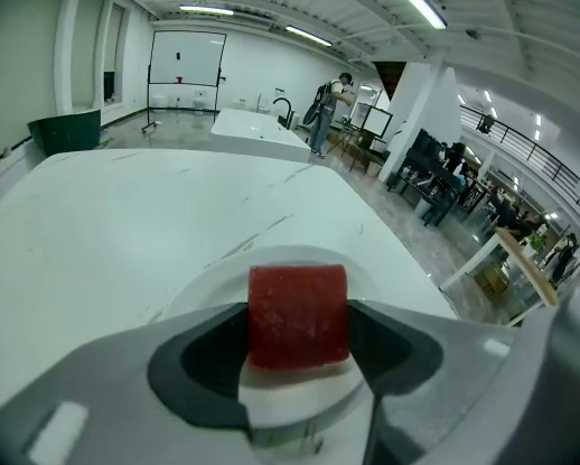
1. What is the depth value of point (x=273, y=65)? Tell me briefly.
3.07m or so.
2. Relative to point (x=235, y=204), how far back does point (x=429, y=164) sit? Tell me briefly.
by 1.74m
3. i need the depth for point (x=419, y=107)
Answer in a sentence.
Point (x=419, y=107) sits about 2.05m away.
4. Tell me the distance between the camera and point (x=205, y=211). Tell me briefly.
About 0.19m.
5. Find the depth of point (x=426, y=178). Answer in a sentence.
It's about 2.27m away.
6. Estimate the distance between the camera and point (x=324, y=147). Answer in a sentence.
Point (x=324, y=147) sits about 3.71m away.
